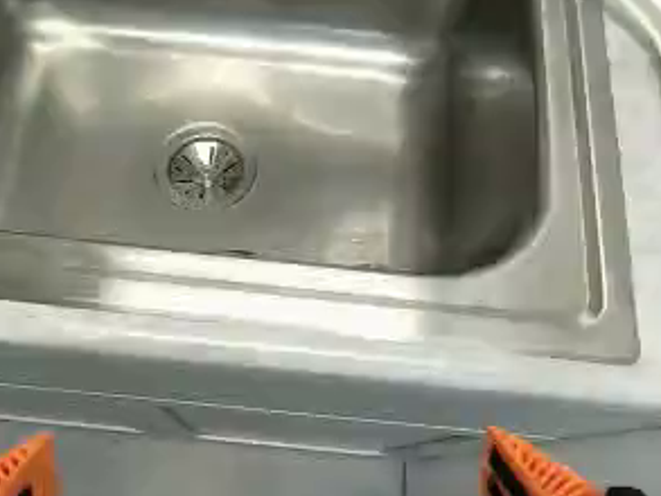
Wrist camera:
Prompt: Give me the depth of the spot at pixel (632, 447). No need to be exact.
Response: ~48 cm

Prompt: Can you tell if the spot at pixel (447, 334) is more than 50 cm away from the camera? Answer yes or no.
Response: No

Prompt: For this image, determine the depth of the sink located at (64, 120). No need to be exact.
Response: ~57 cm

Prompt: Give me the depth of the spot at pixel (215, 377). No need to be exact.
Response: ~34 cm

